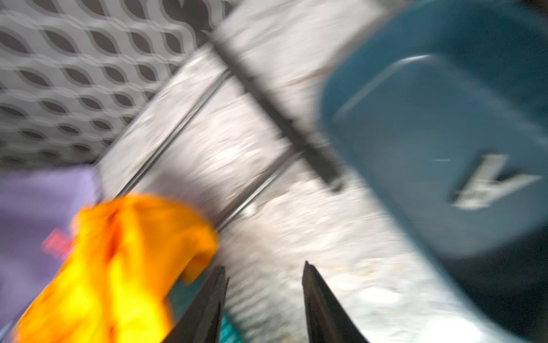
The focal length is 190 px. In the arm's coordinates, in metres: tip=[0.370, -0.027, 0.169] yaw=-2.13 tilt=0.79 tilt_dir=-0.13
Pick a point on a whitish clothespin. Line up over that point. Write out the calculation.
Whitish clothespin: pixel (482, 191)
Where the gripper would land: (316, 242)
Error right in the picture: about 0.160 m
Error up in the picture: about 0.051 m
Picture right, in the arm's axes = (cos(yaw), sin(yaw)) = (cos(-2.13), sin(-2.13)) = (-0.531, -0.848)
Picture up, in the arm's axes = (-sin(yaw), cos(yaw)) = (0.848, -0.531)
Move = error right * picture right + error up * picture up = 0.160 * (-0.531, -0.848) + 0.051 * (0.848, -0.531) = (-0.042, -0.163) m
Goal = tip + move = (0.370, -0.027) + (-0.042, -0.163) = (0.328, -0.190) m
Length of the move = sqrt((-0.042)^2 + (-0.163)^2) = 0.168 m
Lined up already (within 0.02 m)? 0.168 >= 0.02, so no
